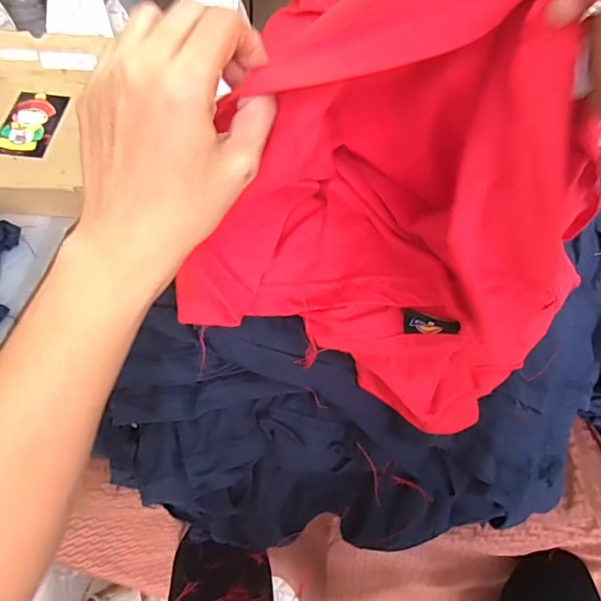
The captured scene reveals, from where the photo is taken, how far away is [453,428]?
35.5 centimetres

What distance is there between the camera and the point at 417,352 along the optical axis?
353 mm

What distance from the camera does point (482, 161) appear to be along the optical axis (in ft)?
0.784

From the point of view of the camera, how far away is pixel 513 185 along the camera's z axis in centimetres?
23.7

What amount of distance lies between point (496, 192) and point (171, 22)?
0.177 metres

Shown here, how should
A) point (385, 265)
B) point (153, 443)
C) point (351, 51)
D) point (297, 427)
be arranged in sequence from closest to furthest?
point (351, 51), point (385, 265), point (297, 427), point (153, 443)

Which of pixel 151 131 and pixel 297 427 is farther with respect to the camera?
pixel 297 427

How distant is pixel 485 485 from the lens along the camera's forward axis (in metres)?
0.427

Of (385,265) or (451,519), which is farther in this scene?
(451,519)

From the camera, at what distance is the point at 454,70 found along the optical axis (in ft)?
0.817

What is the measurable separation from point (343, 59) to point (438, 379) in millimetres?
224

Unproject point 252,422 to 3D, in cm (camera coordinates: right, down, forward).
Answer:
(-3.7, 9.7, 41.1)

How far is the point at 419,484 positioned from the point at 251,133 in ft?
1.075

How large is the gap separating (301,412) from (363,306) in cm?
10.9

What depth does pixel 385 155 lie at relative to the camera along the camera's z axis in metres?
0.347

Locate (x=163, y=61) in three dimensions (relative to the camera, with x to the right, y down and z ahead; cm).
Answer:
(-6.1, -10.8, 22.8)

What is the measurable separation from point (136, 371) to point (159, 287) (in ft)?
0.654

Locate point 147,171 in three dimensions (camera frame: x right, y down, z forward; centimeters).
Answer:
(-6.9, -6.0, 23.6)

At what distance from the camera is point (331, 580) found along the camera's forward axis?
73.3cm

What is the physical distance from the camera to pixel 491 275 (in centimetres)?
26.3

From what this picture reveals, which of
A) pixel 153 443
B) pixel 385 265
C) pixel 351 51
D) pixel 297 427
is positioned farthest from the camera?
pixel 153 443

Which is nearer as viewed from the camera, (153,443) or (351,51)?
(351,51)

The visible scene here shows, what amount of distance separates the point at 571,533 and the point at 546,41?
56.3cm
